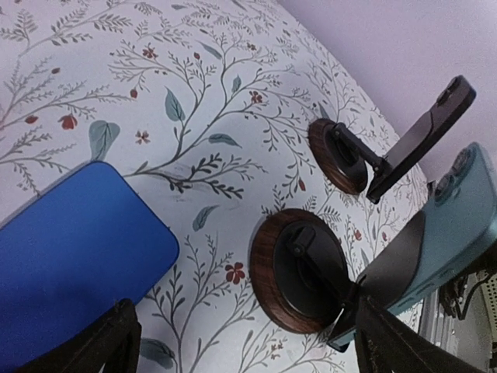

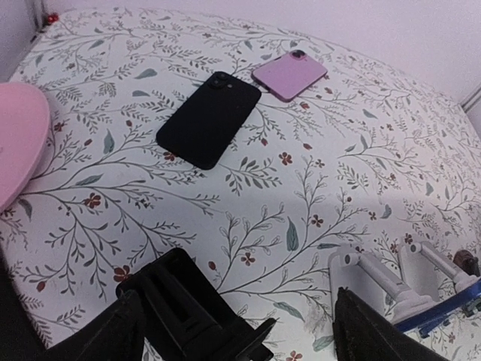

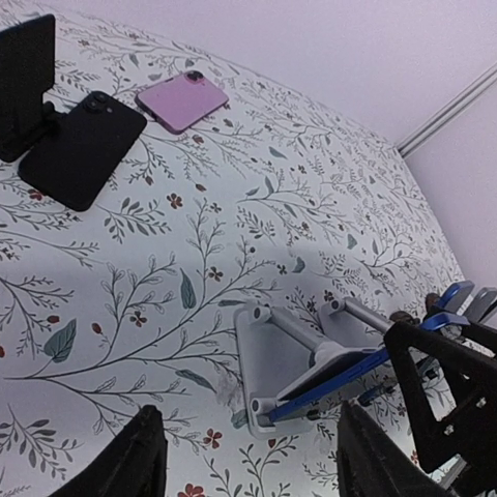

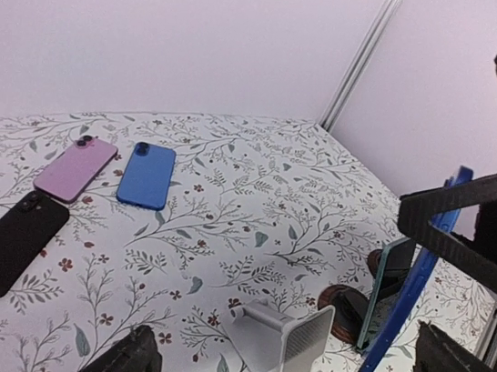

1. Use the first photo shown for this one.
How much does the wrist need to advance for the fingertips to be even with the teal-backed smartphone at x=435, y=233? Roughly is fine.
Around 18 mm forward.
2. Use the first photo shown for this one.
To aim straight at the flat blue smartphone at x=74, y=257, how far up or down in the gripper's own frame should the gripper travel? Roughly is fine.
Moving 11 mm up aligns it.
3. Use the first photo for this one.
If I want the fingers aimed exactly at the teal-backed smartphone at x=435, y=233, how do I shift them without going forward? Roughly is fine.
Correction is 88 mm right and 23 mm up.
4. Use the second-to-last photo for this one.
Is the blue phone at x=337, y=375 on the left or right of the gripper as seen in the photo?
I'd say right.
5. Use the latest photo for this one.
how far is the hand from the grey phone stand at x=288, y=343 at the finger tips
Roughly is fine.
161 mm, roughly.
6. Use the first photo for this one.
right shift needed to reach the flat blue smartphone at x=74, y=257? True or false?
false
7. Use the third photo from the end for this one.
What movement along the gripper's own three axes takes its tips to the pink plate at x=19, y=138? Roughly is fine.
Move 239 mm left, 36 mm up and 141 mm forward.
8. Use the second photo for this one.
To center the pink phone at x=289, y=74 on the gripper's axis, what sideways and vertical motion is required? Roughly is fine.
Move 77 mm right and 71 mm up to align with the pink phone at x=289, y=74.
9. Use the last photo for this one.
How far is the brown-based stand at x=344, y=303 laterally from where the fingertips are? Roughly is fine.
Looks like 76 mm right.
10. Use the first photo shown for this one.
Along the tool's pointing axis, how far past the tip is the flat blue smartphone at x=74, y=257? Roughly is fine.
15 mm ahead.
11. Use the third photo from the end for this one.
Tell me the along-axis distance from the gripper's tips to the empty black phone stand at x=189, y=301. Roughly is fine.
That'd be 33 mm.
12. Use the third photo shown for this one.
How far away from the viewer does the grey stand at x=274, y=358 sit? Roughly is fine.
Looks like 293 mm.
